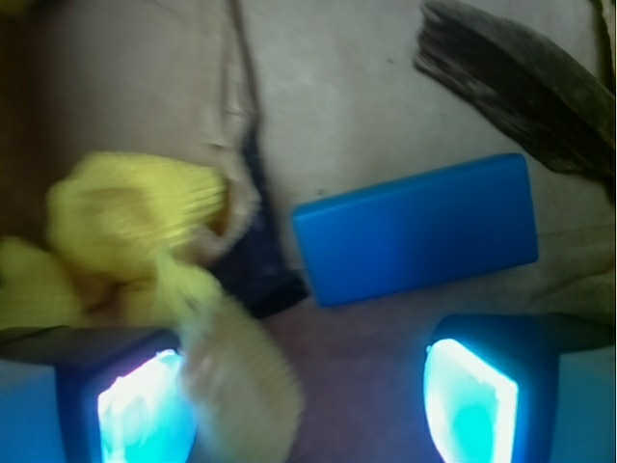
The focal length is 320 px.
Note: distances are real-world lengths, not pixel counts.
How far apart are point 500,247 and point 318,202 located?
0.160ft

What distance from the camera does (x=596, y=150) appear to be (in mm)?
72

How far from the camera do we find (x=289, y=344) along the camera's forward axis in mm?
105

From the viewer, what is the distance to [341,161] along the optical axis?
9.4 cm

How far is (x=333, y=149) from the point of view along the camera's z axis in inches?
3.68

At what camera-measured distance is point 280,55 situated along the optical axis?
0.088 metres

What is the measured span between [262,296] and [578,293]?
0.305ft

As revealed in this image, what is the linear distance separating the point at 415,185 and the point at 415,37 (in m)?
0.041

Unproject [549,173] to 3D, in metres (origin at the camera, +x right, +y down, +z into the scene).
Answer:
(0.073, -0.018, 0.085)

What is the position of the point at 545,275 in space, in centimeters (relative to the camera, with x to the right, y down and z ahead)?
(7.5, 1.2, 8.9)

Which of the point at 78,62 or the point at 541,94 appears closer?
the point at 541,94

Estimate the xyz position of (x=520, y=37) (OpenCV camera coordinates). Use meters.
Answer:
(0.050, -0.043, 0.063)

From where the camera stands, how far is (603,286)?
7.9 centimetres

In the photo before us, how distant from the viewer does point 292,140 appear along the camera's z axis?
0.094m

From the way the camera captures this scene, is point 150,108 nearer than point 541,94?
No

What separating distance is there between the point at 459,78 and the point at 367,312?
7.0 centimetres

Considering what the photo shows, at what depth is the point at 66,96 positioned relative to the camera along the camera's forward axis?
10.1 centimetres

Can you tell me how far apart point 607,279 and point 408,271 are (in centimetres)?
5.8

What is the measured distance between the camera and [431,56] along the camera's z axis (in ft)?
0.262

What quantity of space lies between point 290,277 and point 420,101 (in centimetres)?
6.4

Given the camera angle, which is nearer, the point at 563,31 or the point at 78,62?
the point at 563,31
